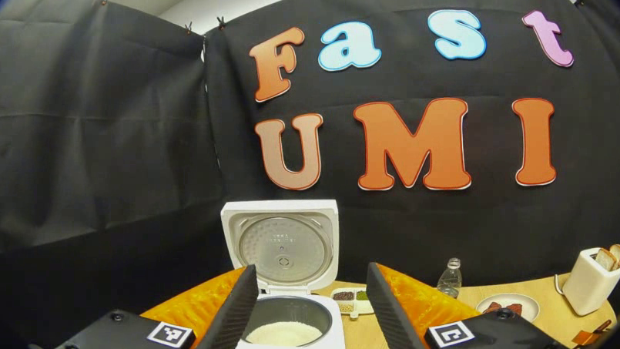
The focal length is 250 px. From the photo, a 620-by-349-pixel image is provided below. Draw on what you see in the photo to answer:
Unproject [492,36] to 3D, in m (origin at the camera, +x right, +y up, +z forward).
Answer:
(0.594, 0.502, 0.508)

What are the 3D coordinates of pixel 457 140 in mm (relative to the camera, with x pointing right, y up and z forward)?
(434, 111, 625)

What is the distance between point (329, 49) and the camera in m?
0.822

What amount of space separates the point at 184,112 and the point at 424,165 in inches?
40.75

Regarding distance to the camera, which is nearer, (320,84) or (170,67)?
(320,84)

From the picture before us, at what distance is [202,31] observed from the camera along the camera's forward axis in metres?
1.199

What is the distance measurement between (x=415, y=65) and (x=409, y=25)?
18.9 centimetres

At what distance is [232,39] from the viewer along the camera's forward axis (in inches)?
43.54

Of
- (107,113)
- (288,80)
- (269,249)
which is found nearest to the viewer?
(269,249)

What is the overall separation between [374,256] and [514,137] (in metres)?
0.648

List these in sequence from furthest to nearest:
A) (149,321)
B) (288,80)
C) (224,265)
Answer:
1. (224,265)
2. (288,80)
3. (149,321)

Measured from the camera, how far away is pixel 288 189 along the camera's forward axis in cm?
102.0

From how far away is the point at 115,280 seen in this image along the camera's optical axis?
0.551 m

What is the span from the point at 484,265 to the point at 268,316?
0.672 meters

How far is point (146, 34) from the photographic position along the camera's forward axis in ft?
2.572

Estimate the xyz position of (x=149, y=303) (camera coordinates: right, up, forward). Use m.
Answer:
(-0.602, -0.560, 0.662)

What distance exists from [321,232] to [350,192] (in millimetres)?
389

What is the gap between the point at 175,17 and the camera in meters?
1.259

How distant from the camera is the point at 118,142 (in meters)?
0.661

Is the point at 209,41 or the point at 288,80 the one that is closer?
the point at 288,80

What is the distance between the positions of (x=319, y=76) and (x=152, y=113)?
2.275 ft

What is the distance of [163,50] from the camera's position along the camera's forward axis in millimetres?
902

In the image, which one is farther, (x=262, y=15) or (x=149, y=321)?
(x=262, y=15)
